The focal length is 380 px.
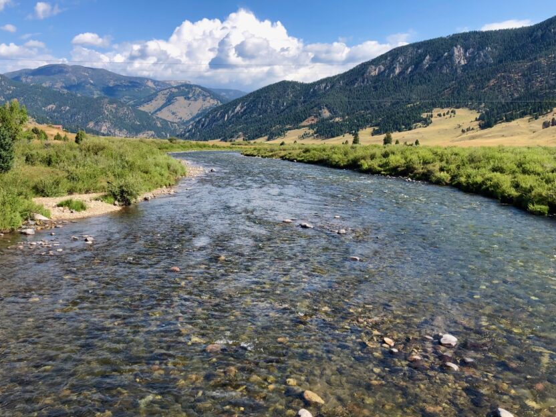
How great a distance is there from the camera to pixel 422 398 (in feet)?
25.4

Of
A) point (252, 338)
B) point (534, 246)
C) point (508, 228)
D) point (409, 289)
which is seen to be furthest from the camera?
point (508, 228)

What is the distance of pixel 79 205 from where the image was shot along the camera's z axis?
25.2 metres

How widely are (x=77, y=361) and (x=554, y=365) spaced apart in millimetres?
11106

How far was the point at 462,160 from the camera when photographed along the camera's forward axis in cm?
4761

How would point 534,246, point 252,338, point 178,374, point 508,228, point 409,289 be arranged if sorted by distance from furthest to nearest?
1. point 508,228
2. point 534,246
3. point 409,289
4. point 252,338
5. point 178,374

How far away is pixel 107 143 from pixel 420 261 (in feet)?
154

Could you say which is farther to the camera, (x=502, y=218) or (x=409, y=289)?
(x=502, y=218)

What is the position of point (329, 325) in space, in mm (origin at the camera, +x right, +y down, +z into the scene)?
(1435, 3296, 10751)

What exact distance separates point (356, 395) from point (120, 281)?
9.38 m

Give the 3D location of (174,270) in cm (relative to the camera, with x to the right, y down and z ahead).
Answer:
(-414, 246, 1490)

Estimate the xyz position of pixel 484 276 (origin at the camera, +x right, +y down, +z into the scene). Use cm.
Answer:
(774, 255, 1445)

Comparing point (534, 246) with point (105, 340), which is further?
point (534, 246)

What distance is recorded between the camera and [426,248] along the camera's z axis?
1793cm

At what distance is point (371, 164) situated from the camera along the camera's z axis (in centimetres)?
5596

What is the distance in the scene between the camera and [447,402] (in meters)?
7.64

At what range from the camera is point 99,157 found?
39.0 meters

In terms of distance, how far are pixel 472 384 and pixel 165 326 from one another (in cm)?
763

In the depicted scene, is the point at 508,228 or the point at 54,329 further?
the point at 508,228

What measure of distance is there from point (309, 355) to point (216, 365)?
2245 millimetres

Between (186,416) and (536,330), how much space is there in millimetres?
9399

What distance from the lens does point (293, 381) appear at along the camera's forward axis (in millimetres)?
8223

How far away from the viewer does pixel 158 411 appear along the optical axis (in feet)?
23.7
